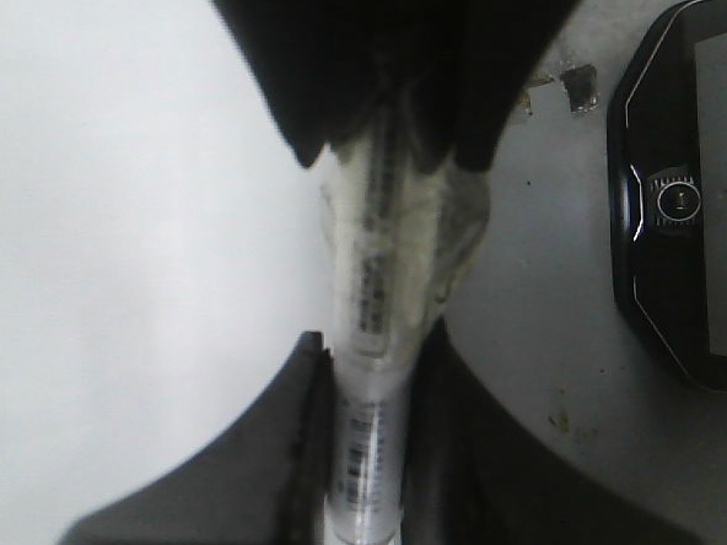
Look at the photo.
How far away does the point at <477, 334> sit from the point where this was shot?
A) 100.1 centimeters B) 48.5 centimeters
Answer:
A)
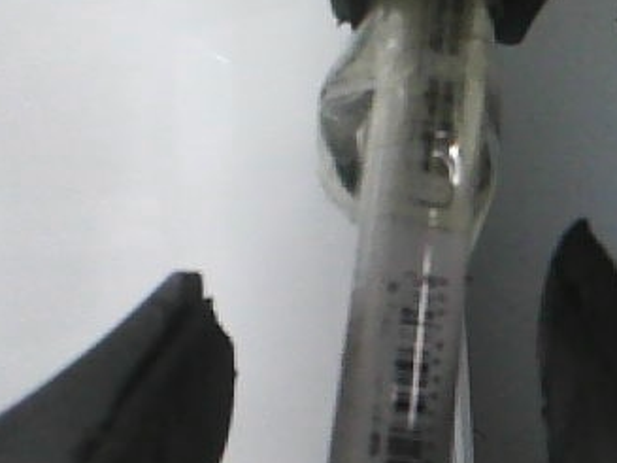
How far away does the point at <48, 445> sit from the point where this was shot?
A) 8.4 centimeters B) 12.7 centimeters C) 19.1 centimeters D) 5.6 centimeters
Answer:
A)
